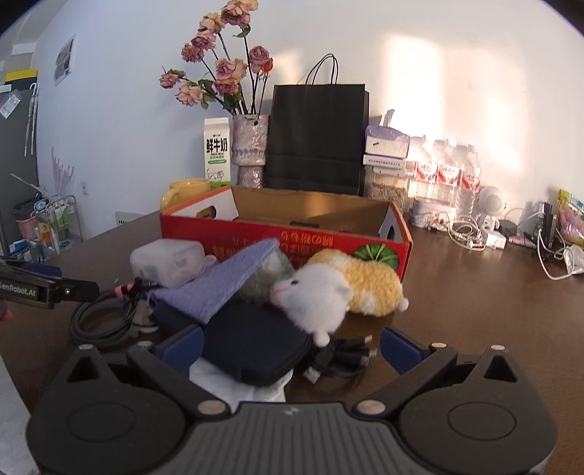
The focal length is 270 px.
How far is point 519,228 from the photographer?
57.3 cm

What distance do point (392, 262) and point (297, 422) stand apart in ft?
0.88

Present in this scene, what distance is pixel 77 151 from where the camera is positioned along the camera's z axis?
3.994 feet

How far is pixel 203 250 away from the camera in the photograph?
0.31 metres

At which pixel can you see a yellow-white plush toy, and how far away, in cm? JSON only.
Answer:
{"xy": [339, 289], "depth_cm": 21.0}

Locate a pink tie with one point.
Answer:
(119, 292)

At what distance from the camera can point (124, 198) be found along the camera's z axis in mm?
1165

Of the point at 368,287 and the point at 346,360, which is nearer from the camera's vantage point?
the point at 346,360

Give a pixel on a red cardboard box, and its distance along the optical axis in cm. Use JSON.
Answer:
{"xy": [292, 238], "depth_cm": 30.7}

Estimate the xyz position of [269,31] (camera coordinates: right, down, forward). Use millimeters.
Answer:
(-74, -735, 625)

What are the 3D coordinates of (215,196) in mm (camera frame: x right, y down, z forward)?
(-145, -125, 483)

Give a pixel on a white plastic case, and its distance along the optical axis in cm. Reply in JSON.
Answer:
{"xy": [166, 261], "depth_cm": 27.3}

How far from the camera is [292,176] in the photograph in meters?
0.70

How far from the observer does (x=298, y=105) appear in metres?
0.62

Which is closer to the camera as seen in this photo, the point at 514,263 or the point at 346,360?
the point at 346,360

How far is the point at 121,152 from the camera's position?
1063 mm

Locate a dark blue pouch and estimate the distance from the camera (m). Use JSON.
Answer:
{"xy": [256, 347], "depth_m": 0.179}

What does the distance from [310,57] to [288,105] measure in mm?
202

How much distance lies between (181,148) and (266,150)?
44.6 centimetres

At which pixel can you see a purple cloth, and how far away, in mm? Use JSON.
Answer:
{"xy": [223, 285], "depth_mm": 208}

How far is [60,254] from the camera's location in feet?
1.26

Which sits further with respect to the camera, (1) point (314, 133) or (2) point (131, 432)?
(1) point (314, 133)

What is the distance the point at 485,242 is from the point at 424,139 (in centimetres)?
30.6
